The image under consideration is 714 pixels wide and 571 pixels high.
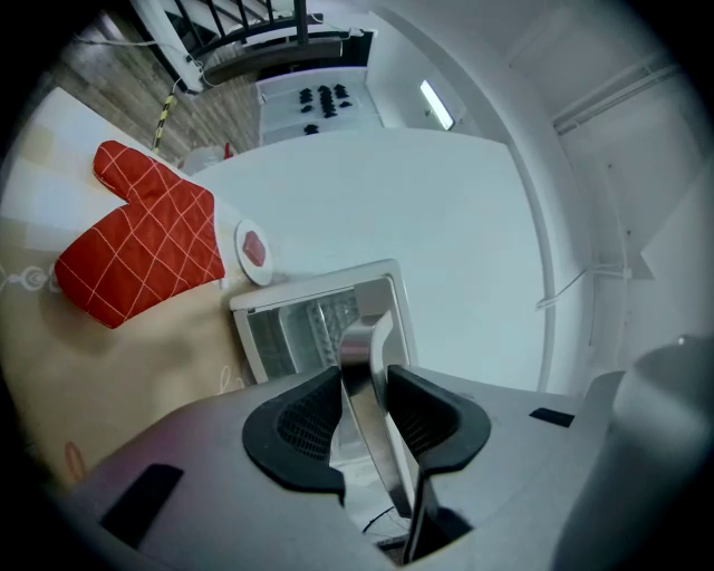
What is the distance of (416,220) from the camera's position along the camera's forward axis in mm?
595

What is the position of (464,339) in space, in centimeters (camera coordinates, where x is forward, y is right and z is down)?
(63.1, 44.7, 24.2)

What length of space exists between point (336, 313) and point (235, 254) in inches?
10.79

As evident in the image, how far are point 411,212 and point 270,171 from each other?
56.3 cm

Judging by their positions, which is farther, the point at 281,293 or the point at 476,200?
the point at 476,200

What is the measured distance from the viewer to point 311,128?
2191 mm

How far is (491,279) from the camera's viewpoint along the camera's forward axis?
0.637m

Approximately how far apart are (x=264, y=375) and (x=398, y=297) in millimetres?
222

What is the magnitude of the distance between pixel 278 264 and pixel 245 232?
0.824 ft

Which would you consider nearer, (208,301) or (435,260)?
(208,301)

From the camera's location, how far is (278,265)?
1.755 feet

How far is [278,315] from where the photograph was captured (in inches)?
8.70

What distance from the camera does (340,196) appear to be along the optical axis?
1.852 feet

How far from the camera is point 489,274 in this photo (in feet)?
2.084

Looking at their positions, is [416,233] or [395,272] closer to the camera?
[395,272]

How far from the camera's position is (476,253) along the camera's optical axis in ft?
2.053

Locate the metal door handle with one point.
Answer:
(359, 340)

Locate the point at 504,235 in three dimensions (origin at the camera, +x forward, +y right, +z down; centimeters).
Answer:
(64.4, 69.5, -22.6)
